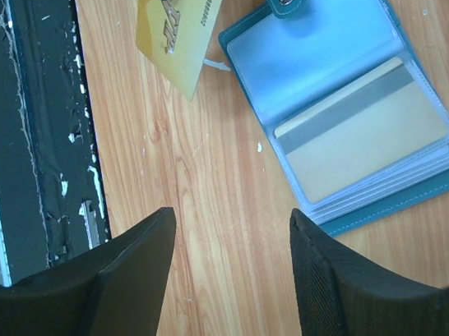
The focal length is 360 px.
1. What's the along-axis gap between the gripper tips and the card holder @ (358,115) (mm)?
79 millimetres
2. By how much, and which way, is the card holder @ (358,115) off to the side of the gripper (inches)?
Right 2.9 inches
